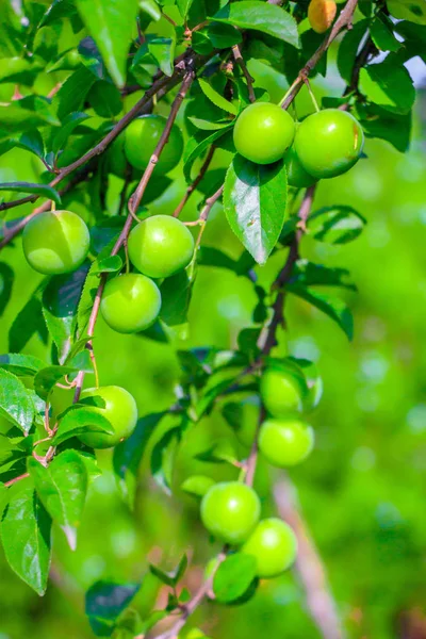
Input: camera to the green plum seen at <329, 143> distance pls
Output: Roughly 0.463 metres.
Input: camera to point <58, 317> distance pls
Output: Roughly 0.520 metres.
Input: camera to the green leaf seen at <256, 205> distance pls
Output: Roughly 0.476 metres.
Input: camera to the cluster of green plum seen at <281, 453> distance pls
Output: Roughly 0.639 metres.
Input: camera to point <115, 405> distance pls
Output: Roughly 0.480 metres.
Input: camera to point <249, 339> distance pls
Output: Roughly 0.655 metres.
